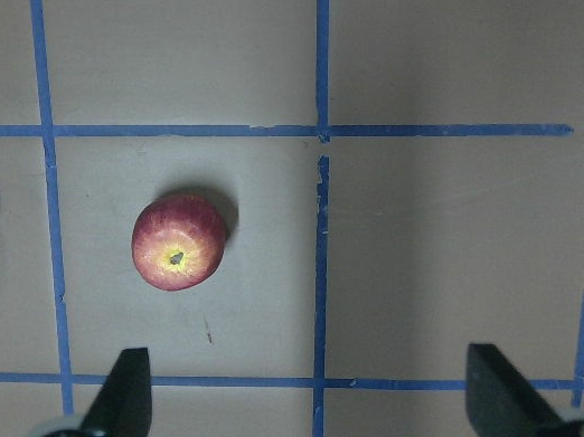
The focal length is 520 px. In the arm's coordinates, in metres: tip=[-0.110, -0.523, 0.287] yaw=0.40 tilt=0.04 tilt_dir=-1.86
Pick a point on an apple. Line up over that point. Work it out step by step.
Apple: pixel (180, 230)
Going straight down, the gripper lands at: (290, 188)
Gap right in the picture ≈ -0.085 m
Gap up in the picture ≈ -0.021 m
Picture right, in the arm's axes = (cos(yaw), sin(yaw)) = (cos(0.40), sin(0.40)) = (0.921, 0.389)
Picture up, in the arm's axes = (-sin(yaw), cos(yaw)) = (-0.389, 0.921)
Move = gap right × picture right + gap up × picture up = -0.085 × (0.921, 0.389) + (-0.021) × (-0.389, 0.921) = (-0.070, -0.052) m
Target = tip + move = (-0.110, -0.523) + (-0.070, -0.052) = (-0.180, -0.575) m
Distance to move = √((-0.070)² + (-0.052)²) = 0.087 m
Lined up to begin with (within 0.02 m)? 0.087 ≥ 0.02, so no
